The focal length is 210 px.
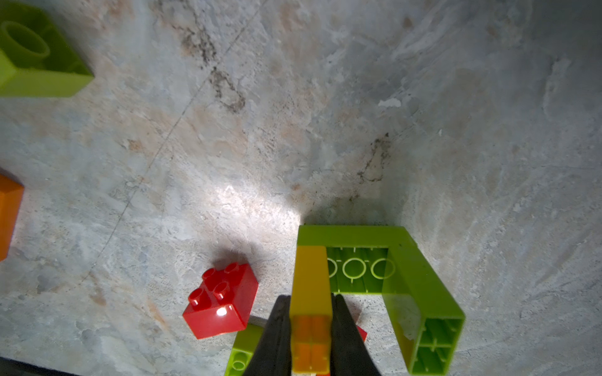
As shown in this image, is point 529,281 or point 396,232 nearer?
point 396,232

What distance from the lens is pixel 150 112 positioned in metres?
0.111

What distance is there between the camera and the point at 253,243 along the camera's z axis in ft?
0.458

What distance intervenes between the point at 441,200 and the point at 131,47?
18.3 centimetres

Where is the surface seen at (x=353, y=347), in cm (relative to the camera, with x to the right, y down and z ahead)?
(1.5, 4.7, 6.6)

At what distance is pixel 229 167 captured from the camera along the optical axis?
12.2 cm

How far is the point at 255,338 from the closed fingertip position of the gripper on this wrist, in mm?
91

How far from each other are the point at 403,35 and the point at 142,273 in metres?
0.209

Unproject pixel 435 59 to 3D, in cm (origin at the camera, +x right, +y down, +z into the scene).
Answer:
(6.4, -5.9, 10.5)

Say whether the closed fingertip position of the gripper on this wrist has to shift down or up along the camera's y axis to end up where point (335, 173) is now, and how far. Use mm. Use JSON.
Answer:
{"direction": "up", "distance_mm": 58}

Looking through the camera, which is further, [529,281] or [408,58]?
[529,281]

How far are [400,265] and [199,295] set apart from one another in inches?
4.34

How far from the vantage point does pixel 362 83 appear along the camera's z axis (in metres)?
0.108

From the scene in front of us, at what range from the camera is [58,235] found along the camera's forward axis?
0.448 feet

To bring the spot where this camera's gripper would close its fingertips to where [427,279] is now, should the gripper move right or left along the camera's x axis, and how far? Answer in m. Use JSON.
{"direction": "right", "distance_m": 0.052}

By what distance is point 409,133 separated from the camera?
0.117m

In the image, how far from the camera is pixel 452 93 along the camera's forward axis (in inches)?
4.33

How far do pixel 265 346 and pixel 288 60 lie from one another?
4.38 inches

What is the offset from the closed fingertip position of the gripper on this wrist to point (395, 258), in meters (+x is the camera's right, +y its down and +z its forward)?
(0.043, -0.018, 0.008)

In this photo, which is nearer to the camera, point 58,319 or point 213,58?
point 213,58

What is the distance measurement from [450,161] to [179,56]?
0.153m

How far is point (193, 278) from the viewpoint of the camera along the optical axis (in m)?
0.149

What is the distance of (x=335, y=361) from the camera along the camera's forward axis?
0.065m

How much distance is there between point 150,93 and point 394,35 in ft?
0.408

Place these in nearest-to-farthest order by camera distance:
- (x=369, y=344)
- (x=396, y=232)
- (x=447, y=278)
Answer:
(x=396, y=232)
(x=447, y=278)
(x=369, y=344)

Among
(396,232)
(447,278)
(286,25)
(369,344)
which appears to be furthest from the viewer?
(369,344)

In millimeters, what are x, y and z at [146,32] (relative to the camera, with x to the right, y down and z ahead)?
(-75, -67, 99)
